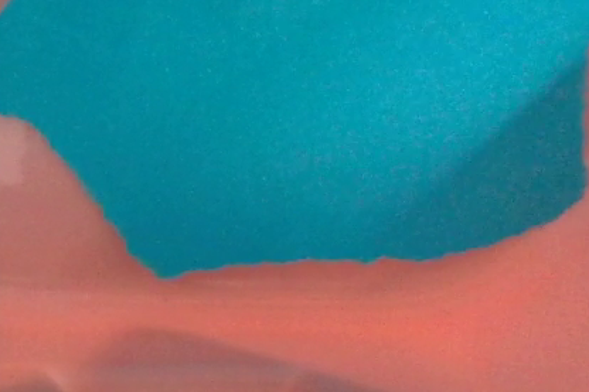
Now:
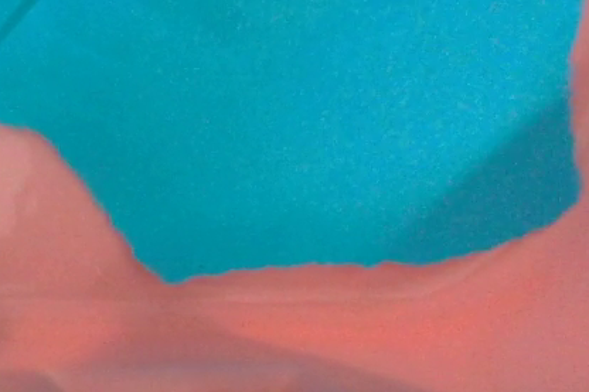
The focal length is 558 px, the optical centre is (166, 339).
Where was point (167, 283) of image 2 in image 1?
moved
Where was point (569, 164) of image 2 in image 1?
moved
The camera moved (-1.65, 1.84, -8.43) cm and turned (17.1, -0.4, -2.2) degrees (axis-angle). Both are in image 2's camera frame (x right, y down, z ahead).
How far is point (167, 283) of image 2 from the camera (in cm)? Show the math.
Match in image 1: it moved, so can't triangulate
Estimated depth ≈ 7.8 cm
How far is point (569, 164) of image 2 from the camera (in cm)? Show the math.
Match in image 1: it moved, so can't triangulate
Estimated depth ≈ 7.4 cm
